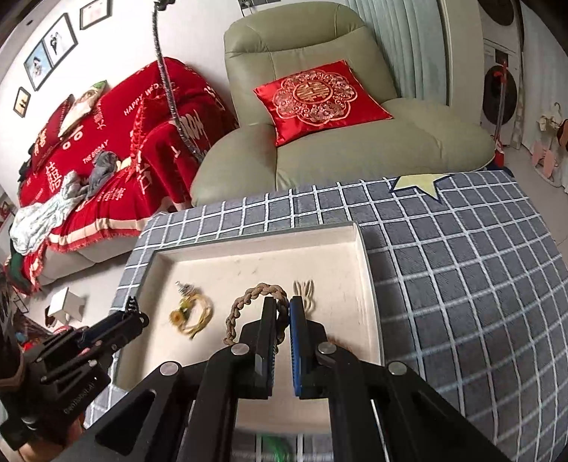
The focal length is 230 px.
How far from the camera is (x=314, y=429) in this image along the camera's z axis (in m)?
0.14

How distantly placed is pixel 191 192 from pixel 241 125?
58.0 cm

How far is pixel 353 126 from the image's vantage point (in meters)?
0.66

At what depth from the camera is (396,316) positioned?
20.0 cm

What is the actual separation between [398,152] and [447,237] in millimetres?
373

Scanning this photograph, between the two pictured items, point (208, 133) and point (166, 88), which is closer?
point (166, 88)

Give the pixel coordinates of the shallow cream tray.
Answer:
(365, 260)

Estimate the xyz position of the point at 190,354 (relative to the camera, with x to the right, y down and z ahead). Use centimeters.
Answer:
(-10.6, 13.8, 21.8)

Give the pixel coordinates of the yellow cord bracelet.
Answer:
[193,316]

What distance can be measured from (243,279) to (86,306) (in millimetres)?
1580

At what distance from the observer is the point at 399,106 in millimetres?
719

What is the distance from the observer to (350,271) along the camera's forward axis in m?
0.25

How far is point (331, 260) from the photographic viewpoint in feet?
0.86

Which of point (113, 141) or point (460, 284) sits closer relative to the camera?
point (460, 284)

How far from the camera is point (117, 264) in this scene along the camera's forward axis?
4.080 feet

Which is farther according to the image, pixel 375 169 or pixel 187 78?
pixel 187 78

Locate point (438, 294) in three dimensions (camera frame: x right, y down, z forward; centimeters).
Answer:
(16.6, 6.5, 20.0)

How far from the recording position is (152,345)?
0.766 feet

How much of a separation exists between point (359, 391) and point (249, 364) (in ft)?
0.13

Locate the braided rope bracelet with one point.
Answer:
(249,298)
